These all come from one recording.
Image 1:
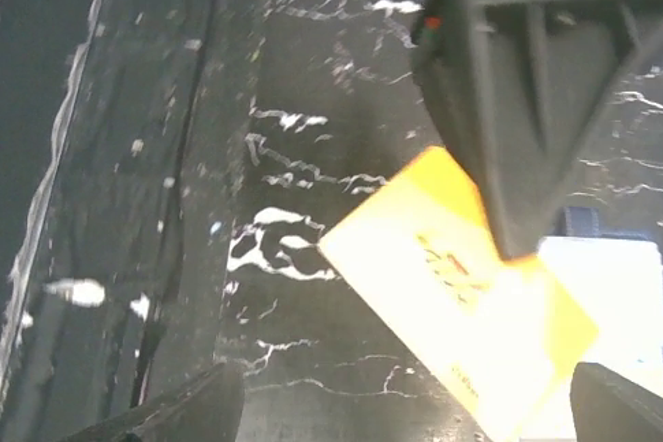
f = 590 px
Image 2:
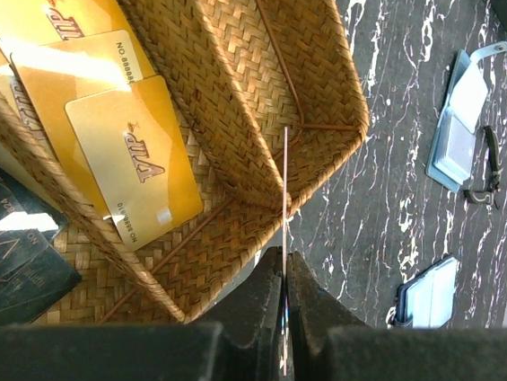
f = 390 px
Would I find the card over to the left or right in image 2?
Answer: left
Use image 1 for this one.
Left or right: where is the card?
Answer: right
